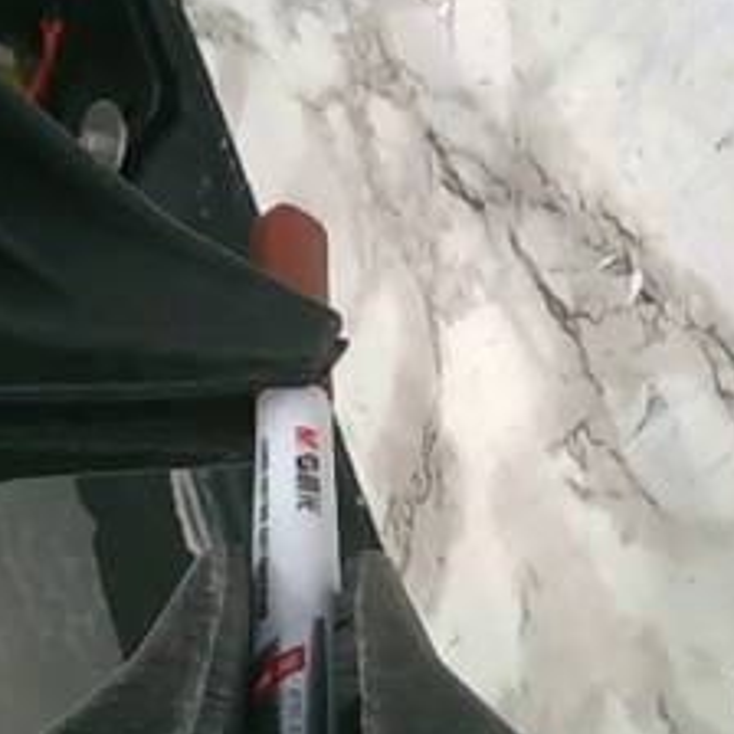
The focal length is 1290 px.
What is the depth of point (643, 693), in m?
0.27
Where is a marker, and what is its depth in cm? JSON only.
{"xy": [289, 493], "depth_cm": 15.3}
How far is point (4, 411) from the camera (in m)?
0.16
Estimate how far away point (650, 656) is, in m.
0.27
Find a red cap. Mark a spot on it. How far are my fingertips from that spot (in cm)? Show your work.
Where the fingertips would meet: at (313, 578), depth ~ 14.9 cm
Red cap: at (289, 237), depth ~ 19.7 cm
Forward = object depth - fingertip depth = 19.7 - 14.9 = 4.8 cm
Right of the fingertips ~ -0.5 cm
Down from the fingertips ~ -4.6 cm
Straight-line distance = sqrt(forward**2 + right**2 + down**2) = sqrt(4.8**2 + (-0.5)**2 + (-4.6)**2) = 6.7 cm
